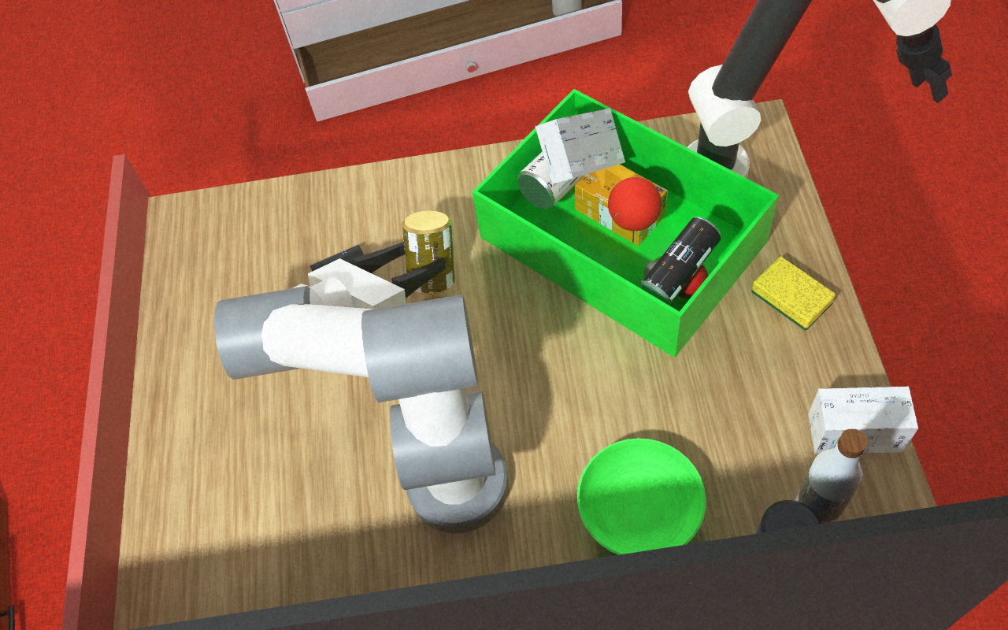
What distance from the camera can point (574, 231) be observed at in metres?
1.595

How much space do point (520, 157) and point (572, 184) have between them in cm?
9.6

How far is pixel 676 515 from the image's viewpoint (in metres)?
1.330

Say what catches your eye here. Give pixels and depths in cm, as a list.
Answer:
- bottle (834, 477): 117.9 cm
- box (865, 414): 130.4 cm

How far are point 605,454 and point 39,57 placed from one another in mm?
2339

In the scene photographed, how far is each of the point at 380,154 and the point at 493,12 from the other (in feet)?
1.895

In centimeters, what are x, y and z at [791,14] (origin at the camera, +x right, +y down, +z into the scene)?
(38.9, -40.6, 132.5)

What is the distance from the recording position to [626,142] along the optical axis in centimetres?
160.2

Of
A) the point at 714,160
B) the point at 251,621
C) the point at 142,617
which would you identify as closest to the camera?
the point at 251,621

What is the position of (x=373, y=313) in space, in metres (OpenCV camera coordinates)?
(-0.150, -0.002, 1.127)

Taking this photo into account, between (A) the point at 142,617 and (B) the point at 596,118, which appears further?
(B) the point at 596,118

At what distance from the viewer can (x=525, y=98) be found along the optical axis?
8.609ft

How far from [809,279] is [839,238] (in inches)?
35.49

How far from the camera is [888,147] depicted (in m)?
2.436

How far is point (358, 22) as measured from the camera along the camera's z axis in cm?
259.9

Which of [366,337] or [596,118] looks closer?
[366,337]

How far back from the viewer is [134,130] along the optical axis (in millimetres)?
2686

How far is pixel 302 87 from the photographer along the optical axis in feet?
8.911
